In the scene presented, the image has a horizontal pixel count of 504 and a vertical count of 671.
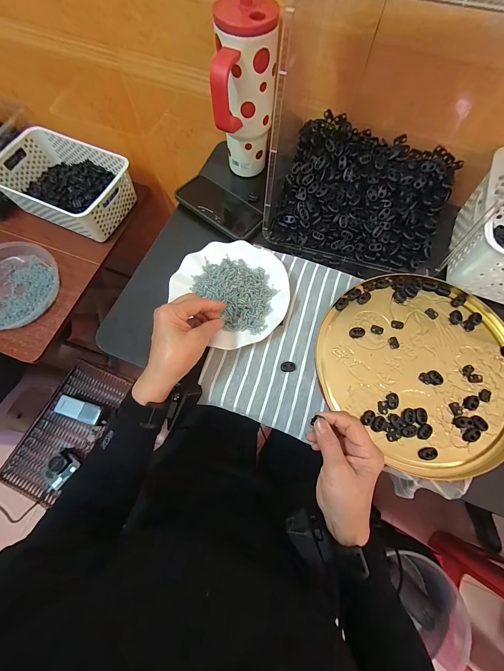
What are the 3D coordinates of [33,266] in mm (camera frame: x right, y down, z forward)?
(-559, -177, 716)

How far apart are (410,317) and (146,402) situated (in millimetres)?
404

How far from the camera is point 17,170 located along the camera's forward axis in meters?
0.75

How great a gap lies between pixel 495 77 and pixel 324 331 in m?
0.40

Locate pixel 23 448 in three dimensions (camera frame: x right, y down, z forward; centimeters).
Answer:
(-63.6, 31.8, 76.9)

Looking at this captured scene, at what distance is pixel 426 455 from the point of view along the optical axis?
36.1 centimetres

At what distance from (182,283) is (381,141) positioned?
1.262ft

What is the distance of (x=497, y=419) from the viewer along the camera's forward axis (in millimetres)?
377

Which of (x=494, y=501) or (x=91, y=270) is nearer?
(x=494, y=501)

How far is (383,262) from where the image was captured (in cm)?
46.5

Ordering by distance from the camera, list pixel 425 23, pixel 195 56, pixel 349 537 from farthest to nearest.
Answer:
pixel 195 56
pixel 425 23
pixel 349 537

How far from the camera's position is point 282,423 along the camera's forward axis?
1.254ft

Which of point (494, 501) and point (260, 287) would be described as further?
point (494, 501)

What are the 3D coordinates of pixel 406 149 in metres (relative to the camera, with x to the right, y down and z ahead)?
(0.248, -0.296, 0.442)

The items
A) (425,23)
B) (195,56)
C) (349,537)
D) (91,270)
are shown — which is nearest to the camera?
(349,537)

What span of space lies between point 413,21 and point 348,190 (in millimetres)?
195

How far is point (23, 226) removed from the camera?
75.8 cm

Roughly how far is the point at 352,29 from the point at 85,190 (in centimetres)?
67.5

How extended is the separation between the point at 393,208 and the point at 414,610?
0.83 metres

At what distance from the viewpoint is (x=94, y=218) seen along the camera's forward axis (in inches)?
26.48

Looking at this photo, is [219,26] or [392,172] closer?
[219,26]

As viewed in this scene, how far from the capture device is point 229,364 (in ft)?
1.35

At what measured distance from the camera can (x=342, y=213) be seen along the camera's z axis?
458 millimetres
